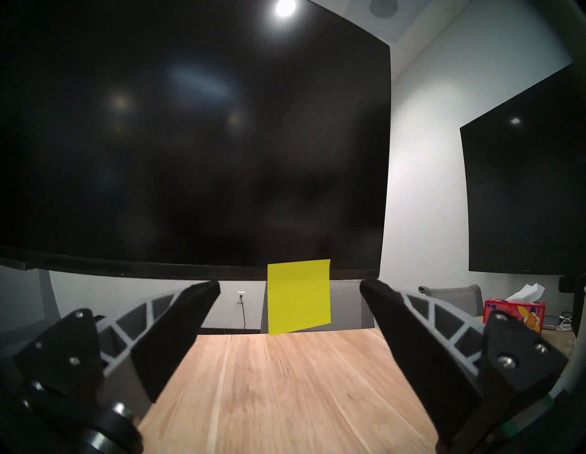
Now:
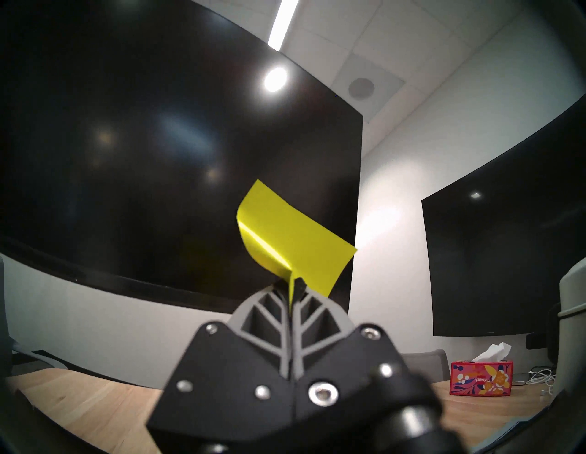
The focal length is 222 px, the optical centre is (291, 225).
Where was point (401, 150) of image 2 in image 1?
[435, 72]
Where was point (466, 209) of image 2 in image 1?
[505, 136]
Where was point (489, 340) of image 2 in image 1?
[524, 279]
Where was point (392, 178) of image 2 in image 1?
[427, 103]
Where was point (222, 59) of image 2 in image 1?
[224, 0]
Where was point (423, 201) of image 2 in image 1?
[461, 128]
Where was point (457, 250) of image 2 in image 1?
[497, 182]
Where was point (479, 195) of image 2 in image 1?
[518, 123]
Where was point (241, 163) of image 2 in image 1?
[261, 112]
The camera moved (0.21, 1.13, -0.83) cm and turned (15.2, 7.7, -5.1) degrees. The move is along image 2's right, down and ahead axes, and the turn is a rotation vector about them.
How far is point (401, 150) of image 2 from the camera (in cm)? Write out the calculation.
In image 1: (435, 72)
Lens distortion: too large to triangulate
Depth ~ 216.6 cm
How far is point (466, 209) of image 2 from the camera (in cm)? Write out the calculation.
In image 1: (505, 136)
Lens distortion: too large to triangulate
Depth ~ 123.2 cm
